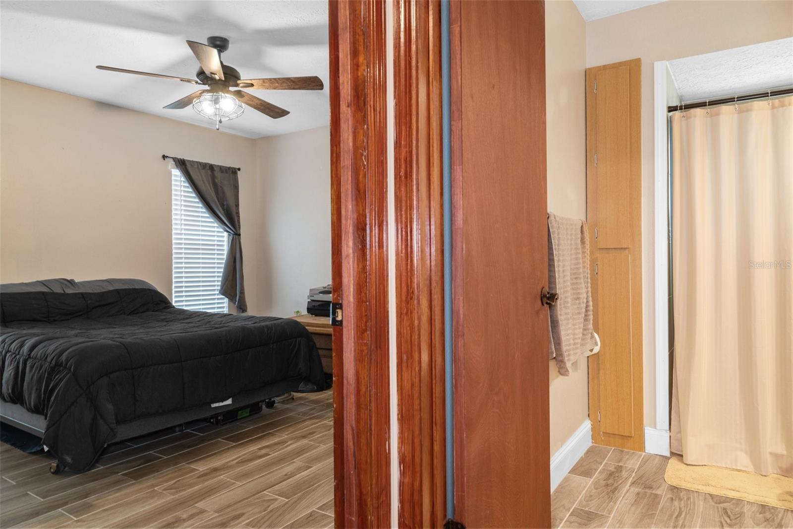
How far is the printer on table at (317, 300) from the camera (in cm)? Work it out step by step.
Opposite edges: (319, 287), (319, 316)
True size ≈ 26.7 cm
Size in pixels = 316 - 287 = 29 px
Focal length ≈ 490 px
Depth = focal length * true size / size in pixels = 490 * 26.7 / 29 = 451.1 cm
